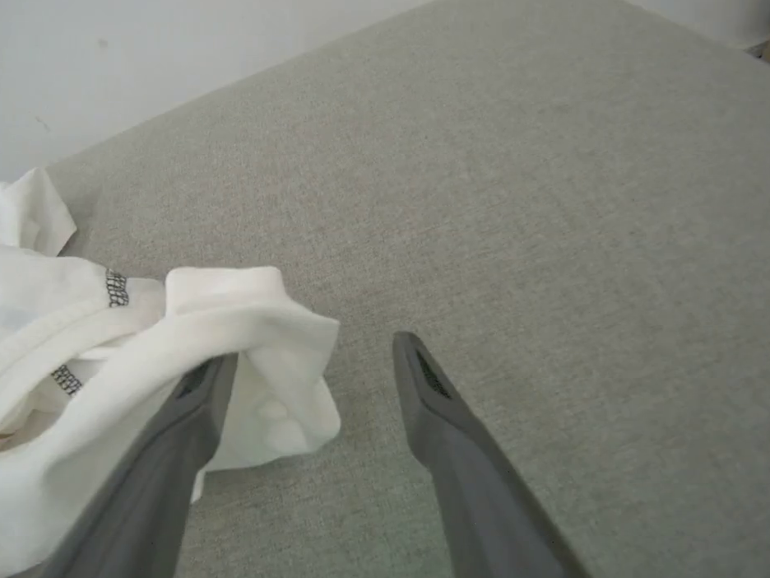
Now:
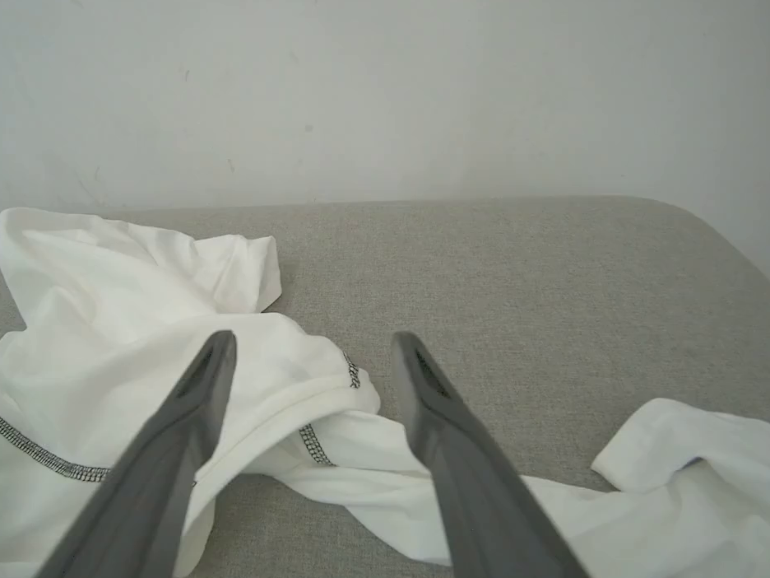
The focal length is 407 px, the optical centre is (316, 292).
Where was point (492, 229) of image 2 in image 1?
[322, 68]
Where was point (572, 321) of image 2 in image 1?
[416, 127]
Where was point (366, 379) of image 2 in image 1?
[149, 289]
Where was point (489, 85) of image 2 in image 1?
out of view
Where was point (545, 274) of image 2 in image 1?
[382, 91]
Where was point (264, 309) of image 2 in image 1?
[54, 257]
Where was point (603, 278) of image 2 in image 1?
[450, 69]
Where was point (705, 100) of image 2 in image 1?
out of view
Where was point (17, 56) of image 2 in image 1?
out of view
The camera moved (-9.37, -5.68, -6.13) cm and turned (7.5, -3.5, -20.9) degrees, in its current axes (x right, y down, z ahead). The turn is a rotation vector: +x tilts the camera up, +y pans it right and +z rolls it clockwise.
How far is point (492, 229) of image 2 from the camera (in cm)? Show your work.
Same point in image 1: (322, 68)
Lens distortion: small
Without the rotation = (322, 68) rotated by (-7.5, 3.5, 20.9) degrees = (412, 151)
Shift in x = 412 - 492 = -80 px
Pixels from centre = 412 - 316 = 96 px
Depth = (focal length × move right - pixels from centre × move ahead) / shift = (407 × (-9.37) - 96 × (-6.13)) / (-80) = (-3813.59 - (-588.48)) / (-80) = -3225.11 / (-80) = 40.3 cm
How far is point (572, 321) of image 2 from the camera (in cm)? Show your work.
Same point in image 1: (416, 127)
Lens distortion: small
Without the rotation = (416, 127) rotated by (-7.5, 3.5, 20.9) degrees = (480, 232)
Shift in x = 480 - 572 = -92 px
Pixels from centre = 480 - 316 = 164 px
Depth = (focal length × move right - pixels from centre × move ahead) / shift = (407 × (-9.37) - 164 × (-6.13)) / (-92) = (-3813.59 - (-1005.32)) / (-92) = -2808.27 / (-92) = 30.5 cm
